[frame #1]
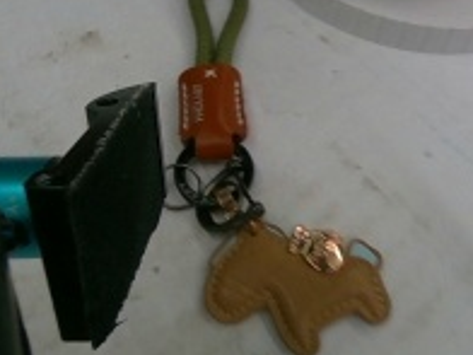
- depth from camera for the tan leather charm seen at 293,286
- around 161 millimetres
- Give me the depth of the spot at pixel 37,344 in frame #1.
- around 159 millimetres
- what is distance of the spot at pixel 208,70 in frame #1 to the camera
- around 197 millimetres
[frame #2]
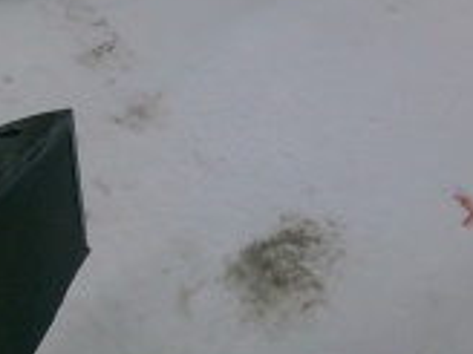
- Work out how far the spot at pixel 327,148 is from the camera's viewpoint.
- around 191 millimetres
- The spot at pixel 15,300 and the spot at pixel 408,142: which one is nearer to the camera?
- the spot at pixel 15,300
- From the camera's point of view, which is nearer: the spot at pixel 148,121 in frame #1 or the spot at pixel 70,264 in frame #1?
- the spot at pixel 70,264 in frame #1
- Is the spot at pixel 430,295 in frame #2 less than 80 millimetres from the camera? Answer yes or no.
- no
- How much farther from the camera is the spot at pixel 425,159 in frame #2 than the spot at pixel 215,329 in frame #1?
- 24 millimetres
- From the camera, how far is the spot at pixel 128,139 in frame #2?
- around 201 millimetres
